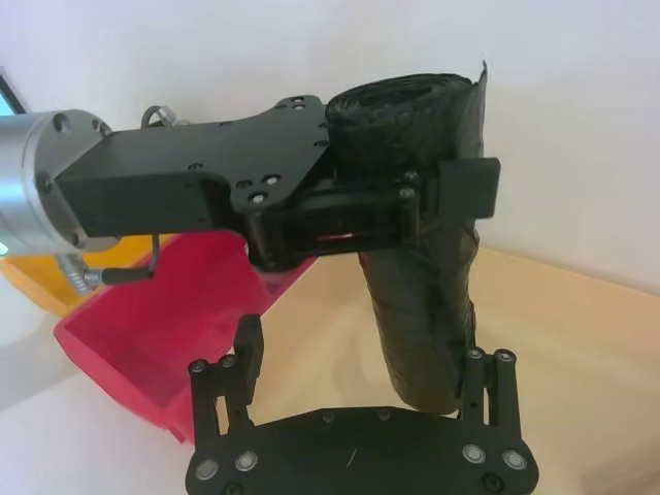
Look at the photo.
1. Tell me if the bag at pixel x=417, y=299 is beyond 0.06 meters from the camera. Return a boolean.
True
2. Tell me if pixel x=612, y=430 is beyond 0.4 meters from the camera. Return a boolean.
False
3. Tell me if pixel x=603, y=429 is beyond 0.11 meters from the camera. Return a boolean.
True
4. Tell me if pixel x=328, y=444 is beyond 0.2 meters from the camera. Return a boolean.
False
5. Tell me if pixel x=289, y=400 is beyond 0.6 meters from the camera. Return a boolean.
False
6. Tell me if pixel x=331, y=283 is beyond 0.8 meters from the camera. Return a boolean.
False
7. Compute the depth of pixel x=331, y=209 in camera coordinates. [metres] Digits only.
0.104
8. What's the distance from my viewpoint to pixel x=588, y=249? [metres] Digits only.
0.292
